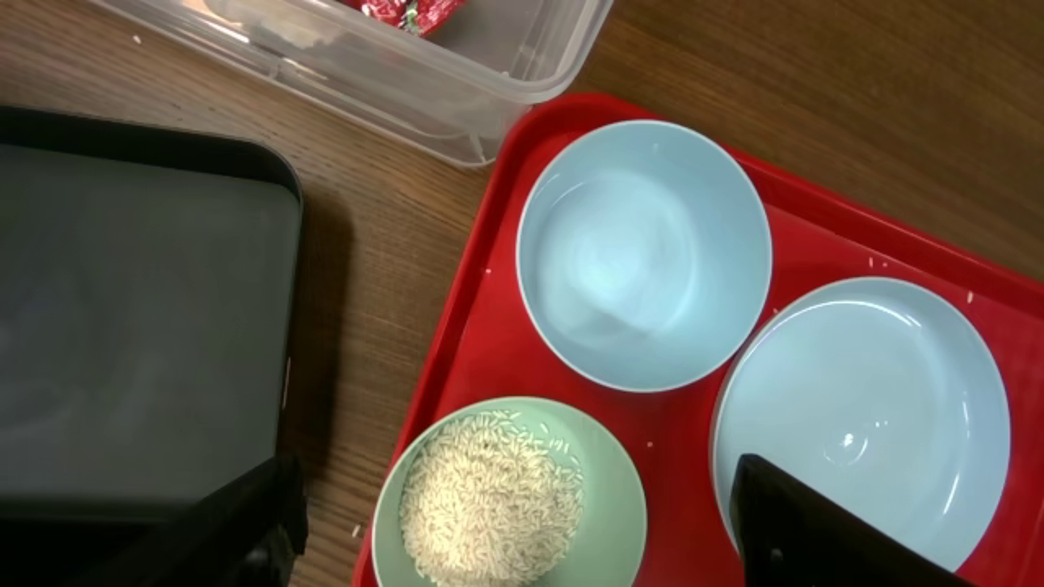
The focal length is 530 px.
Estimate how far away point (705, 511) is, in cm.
29.1
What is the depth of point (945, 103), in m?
0.317
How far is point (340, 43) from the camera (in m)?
0.202
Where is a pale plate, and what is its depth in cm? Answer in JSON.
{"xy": [865, 400], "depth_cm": 30.5}
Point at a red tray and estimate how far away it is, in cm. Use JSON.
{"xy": [836, 242], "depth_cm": 30.0}
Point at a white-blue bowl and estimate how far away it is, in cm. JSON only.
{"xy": [643, 251], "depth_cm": 27.9}
